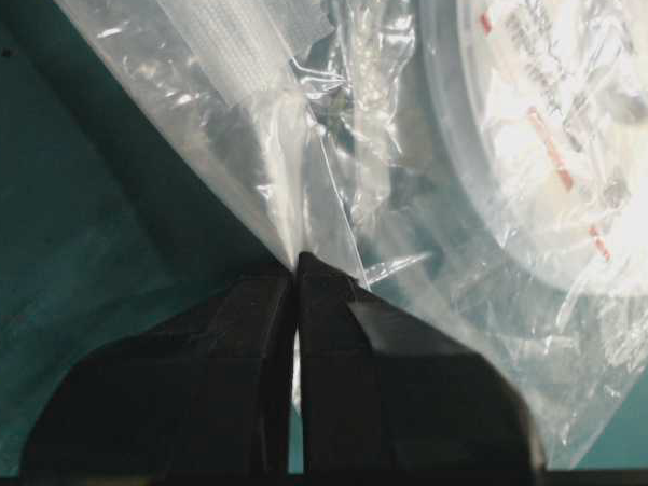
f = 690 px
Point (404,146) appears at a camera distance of 17.7 cm.
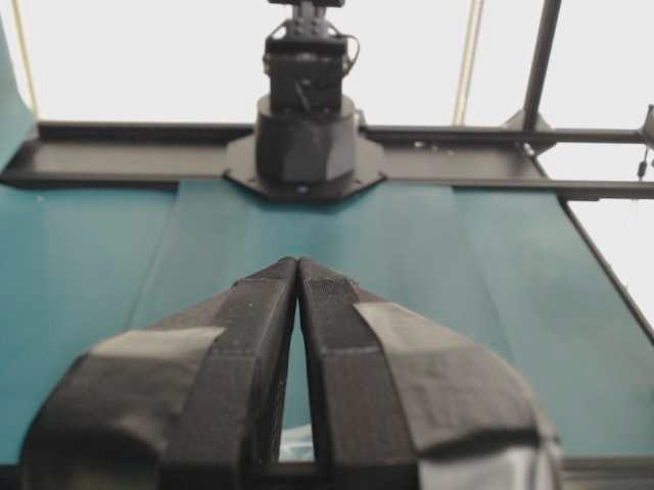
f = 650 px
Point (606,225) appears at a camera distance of 73.0 cm.
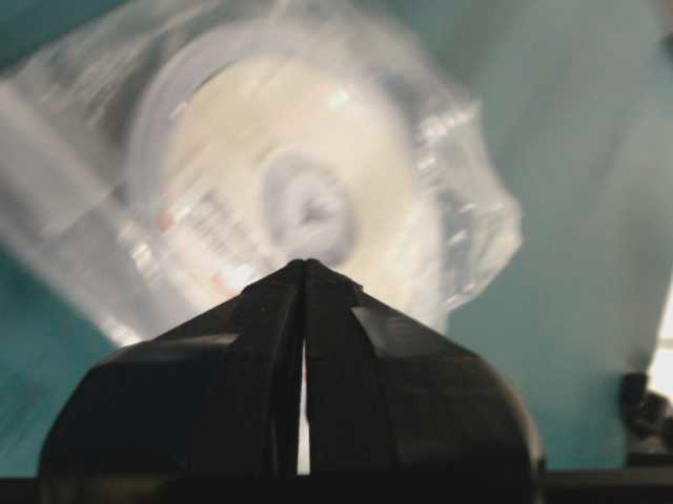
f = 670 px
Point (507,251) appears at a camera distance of 40.9 cm.
